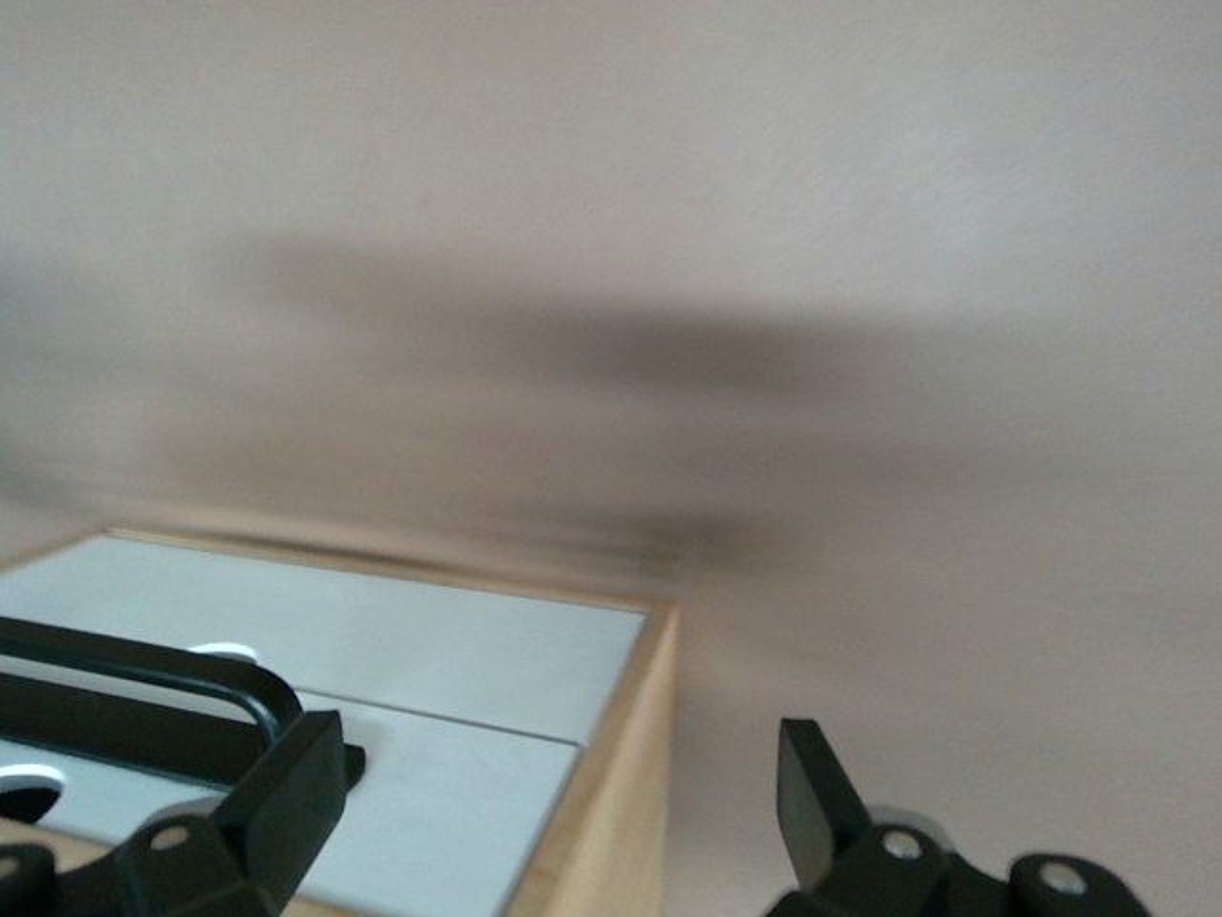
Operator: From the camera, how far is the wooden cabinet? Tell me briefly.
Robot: 25.4 cm.
